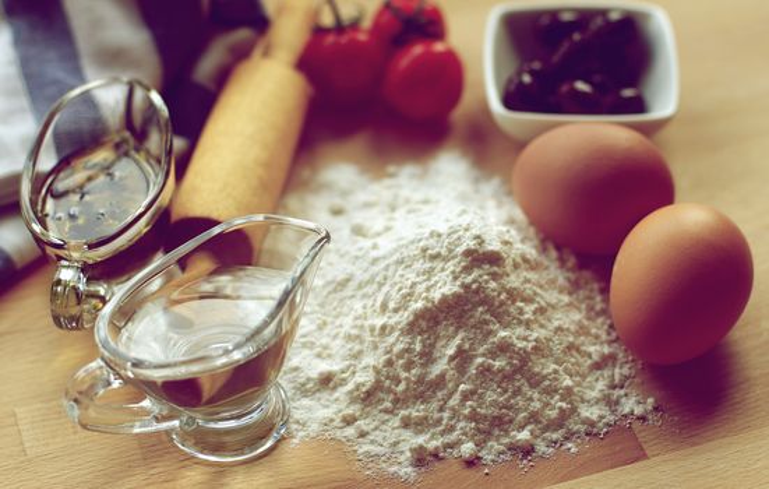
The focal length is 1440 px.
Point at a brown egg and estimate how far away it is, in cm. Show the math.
Pixel: (680, 282)
Edges: (642, 359), (715, 211)
Apparent size = sqrt((715 - 642)**2 + (359 - 211)**2) = 165 px
Actual size ~ 6.0 cm
Depth = focal length * actual size / apparent size = 1440 * 6.0 / 165 = 52.4 cm
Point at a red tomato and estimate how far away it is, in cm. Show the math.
Pixel: (344, 64)
Edges: (303, 53), (381, 73)
Apparent size = sqrt((381 - 303)**2 + (73 - 53)**2) = 81 px
Actual size ~ 3.7 cm
Depth = focal length * actual size / apparent size = 1440 * 3.7 / 81 = 65.8 cm
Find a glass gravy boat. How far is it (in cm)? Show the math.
Pixel: (204, 341)
Edges: (123, 431), (307, 224)
Apparent size = sqrt((307 - 123)**2 + (431 - 224)**2) = 277 px
Actual size ~ 10.0 cm
Depth = focal length * actual size / apparent size = 1440 * 10.0 / 277 = 52.0 cm
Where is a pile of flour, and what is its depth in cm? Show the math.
Pixel: (445, 324)
Edges: (281, 210), (607, 428)
Apparent size = sqrt((607 - 281)**2 + (428 - 210)**2) = 392 px
Actual size ~ 14.6 cm
Depth = focal length * actual size / apparent size = 1440 * 14.6 / 392 = 53.6 cm
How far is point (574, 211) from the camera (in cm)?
56.3
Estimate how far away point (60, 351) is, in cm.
55.9
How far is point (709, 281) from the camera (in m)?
0.515
